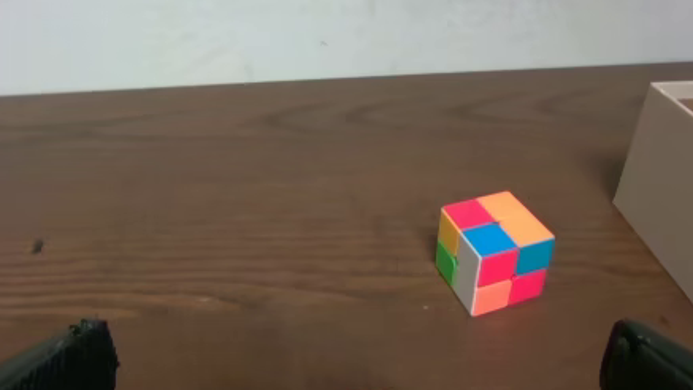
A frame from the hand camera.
Input: In a selfie-style mirrored version of this photo, is the multicoloured cube near x=495, y=243 on the right side?
Output: no
Input: In a vertically flipped version of this photo, is the multicoloured cube near x=495, y=243 on the left or right?
Output: right
